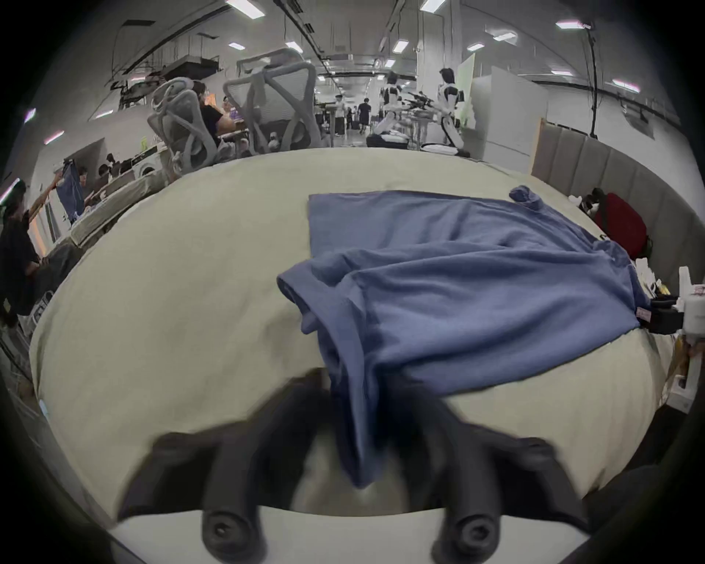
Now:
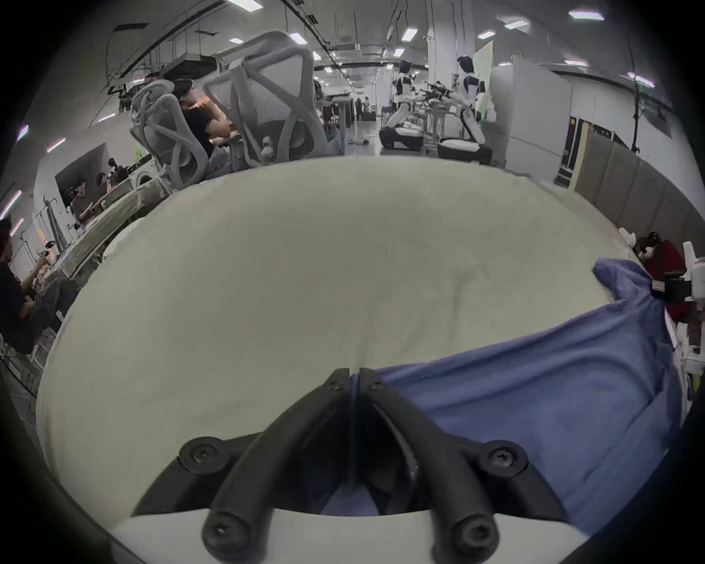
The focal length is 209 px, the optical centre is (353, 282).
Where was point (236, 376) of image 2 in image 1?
[274, 210]
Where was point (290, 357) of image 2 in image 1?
[306, 202]
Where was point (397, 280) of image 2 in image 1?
[363, 184]
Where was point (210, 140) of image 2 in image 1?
[218, 135]
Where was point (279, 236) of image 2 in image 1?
[294, 176]
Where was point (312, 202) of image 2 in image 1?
[313, 165]
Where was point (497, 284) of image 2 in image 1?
[424, 189]
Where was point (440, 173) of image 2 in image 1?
[405, 155]
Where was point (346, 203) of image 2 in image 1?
[336, 165]
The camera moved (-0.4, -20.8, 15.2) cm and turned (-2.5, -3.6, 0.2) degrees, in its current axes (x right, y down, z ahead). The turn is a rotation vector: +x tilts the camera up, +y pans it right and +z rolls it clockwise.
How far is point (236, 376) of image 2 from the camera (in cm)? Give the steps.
Same point in image 1: (274, 210)
Lens distortion: too large to triangulate
Depth ≈ 15.2 cm
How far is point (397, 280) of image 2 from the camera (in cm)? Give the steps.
Same point in image 1: (363, 184)
Lens distortion: too large to triangulate
Depth ≈ 22.2 cm
